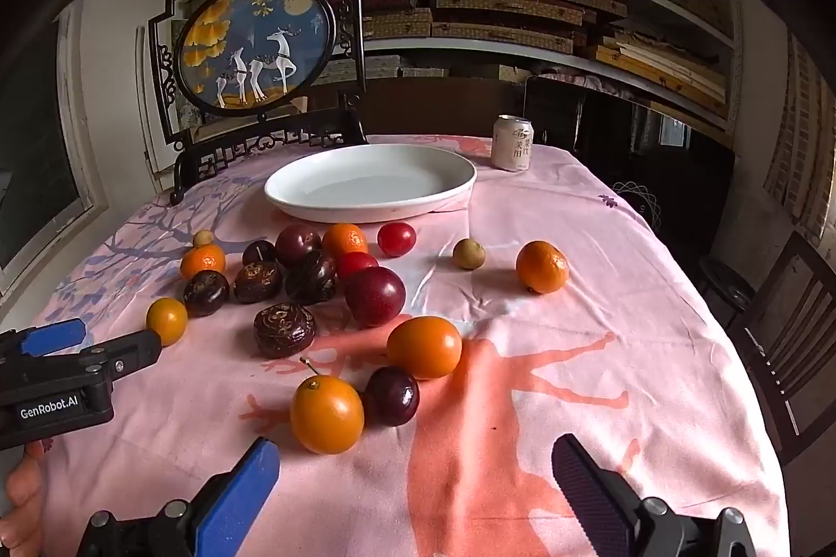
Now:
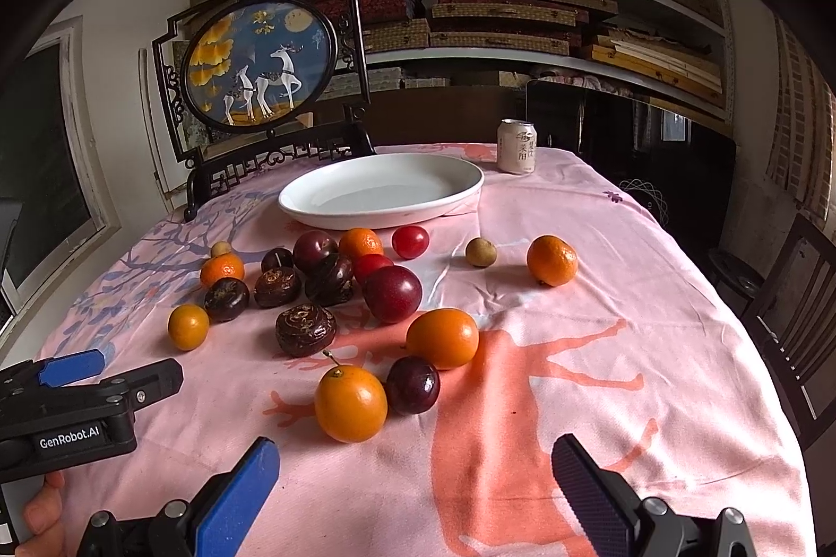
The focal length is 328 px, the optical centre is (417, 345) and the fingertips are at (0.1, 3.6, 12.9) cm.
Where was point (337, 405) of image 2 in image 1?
[313, 416]
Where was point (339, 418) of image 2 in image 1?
[314, 429]
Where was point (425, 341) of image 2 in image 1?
[406, 351]
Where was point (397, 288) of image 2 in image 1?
[380, 291]
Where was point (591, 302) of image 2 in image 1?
[580, 313]
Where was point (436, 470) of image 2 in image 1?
[412, 485]
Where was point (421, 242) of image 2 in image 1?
[407, 240]
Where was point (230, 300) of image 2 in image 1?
[209, 294]
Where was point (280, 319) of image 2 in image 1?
[258, 318]
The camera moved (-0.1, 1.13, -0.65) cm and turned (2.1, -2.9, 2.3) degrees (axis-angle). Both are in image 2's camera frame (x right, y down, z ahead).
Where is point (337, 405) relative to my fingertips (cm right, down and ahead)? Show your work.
In image 1: (313, 416)
Lens distortion: too large to triangulate
Depth: about 14.0 cm
Right of the camera = (x - centre x) * depth / focal length = (337 - 417) * 14.0 / 328 = -3.4 cm
Down from the camera = (y - centre y) * depth / focal length = (405 - 345) * 14.0 / 328 = 2.6 cm
Offset = (right, down, depth) - fingertips = (-3.4, 2.6, 14.0) - (0.1, 3.6, 12.9) = (-3.5, -1.0, 1.1) cm
Would closing now pinch that exact spot? maybe
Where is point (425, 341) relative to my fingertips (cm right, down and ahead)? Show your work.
In image 1: (406, 351)
Lens distortion: small
Without the rotation = (406, 351) rotated by (-2.1, 2.9, -2.3) degrees = (423, 363)
Shift in y = 363 - 341 = 22 px
Pixels from centre = 363 - 345 = 18 px
Depth = (focal length * move down - pixels from centre * move ahead) / shift = (328 * 1.13 - 18 * (-0.65)) / 22 = (370.64 - (-11.7)) / 22 = 382.34 / 22 = 17.4 cm
Right of the camera = (x - centre x) * depth / focal length = (425 - 417) * 17.4 / 328 = 0.4 cm
Down from the camera = (y - centre y) * depth / focal length = (341 - 345) * 17.4 / 328 = -0.2 cm
Offset = (right, down, depth) - fingertips = (0.4, -0.2, 17.4) - (0.1, 3.6, 12.9) = (0.3, -3.8, 4.5) cm
Would closing now pinch that exact spot? no
